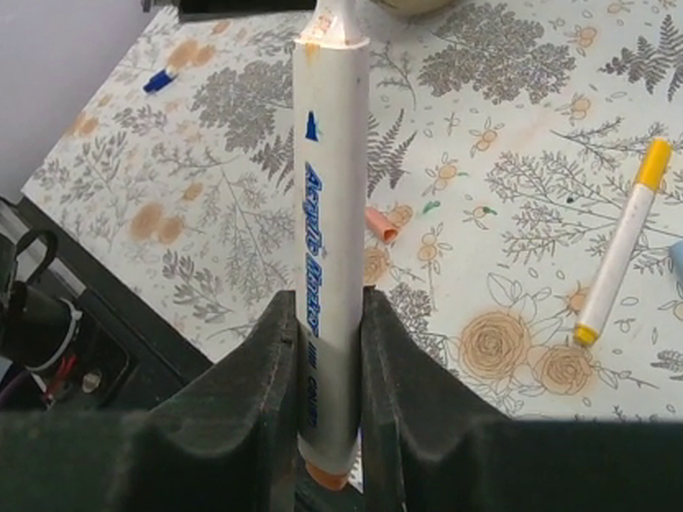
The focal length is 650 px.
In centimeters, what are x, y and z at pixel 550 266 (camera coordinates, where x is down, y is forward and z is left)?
(0.6, 36.6, -11.8)

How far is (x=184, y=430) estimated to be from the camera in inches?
2.83

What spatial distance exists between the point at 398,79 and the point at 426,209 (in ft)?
0.423

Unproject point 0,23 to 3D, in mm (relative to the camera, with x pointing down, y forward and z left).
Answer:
(-263, 712, 387)

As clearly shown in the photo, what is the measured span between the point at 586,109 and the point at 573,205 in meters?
0.070

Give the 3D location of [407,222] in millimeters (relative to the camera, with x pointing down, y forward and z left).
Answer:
(-23, 432, -44)

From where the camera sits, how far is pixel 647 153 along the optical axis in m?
0.356

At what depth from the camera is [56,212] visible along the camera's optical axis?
2.256 feet

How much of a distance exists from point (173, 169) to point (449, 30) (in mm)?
284

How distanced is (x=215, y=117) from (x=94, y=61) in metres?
0.289

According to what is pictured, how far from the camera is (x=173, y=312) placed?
0.515 meters

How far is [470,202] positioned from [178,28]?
0.482m

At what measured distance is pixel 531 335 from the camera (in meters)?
0.354

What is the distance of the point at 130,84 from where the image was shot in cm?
73.5

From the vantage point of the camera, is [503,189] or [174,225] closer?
[503,189]

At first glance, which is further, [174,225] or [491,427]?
[174,225]

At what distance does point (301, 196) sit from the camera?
111 millimetres

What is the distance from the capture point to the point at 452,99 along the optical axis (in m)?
0.462

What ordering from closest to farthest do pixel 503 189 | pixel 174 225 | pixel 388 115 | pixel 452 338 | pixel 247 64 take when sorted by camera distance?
pixel 452 338
pixel 503 189
pixel 388 115
pixel 174 225
pixel 247 64

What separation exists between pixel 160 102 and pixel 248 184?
0.212 meters

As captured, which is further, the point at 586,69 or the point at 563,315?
the point at 586,69

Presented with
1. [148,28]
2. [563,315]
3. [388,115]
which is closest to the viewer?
[563,315]

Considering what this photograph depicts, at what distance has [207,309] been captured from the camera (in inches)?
19.54
